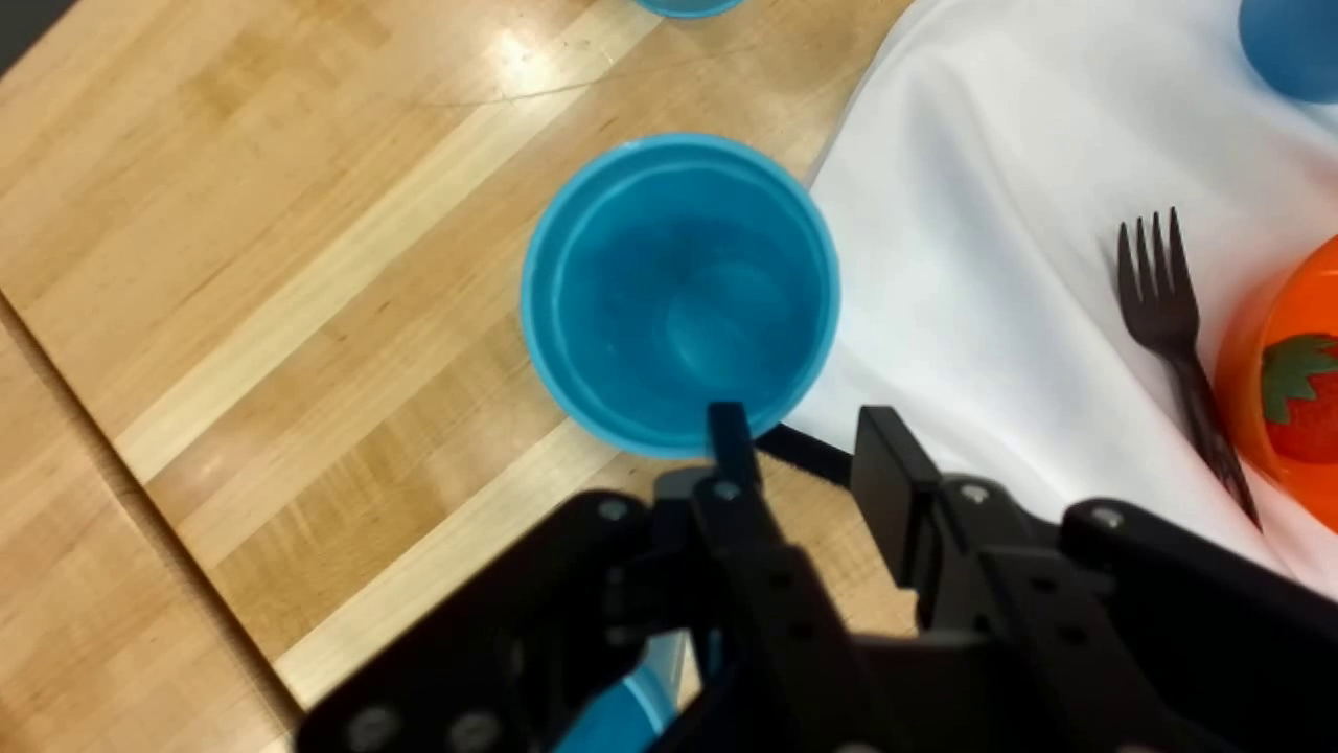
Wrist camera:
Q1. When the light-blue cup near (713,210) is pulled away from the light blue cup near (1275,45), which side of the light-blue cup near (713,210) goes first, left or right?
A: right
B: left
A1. B

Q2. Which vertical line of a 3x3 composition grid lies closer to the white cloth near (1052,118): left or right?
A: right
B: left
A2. A

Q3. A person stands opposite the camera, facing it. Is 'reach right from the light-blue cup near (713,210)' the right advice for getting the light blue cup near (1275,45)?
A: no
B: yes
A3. A

